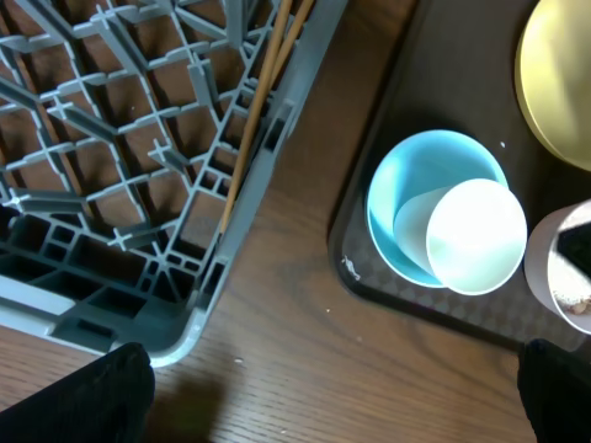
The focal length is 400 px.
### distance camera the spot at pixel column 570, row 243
Estimated at 258 millimeters.

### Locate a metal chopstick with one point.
There isn't a metal chopstick in this view.

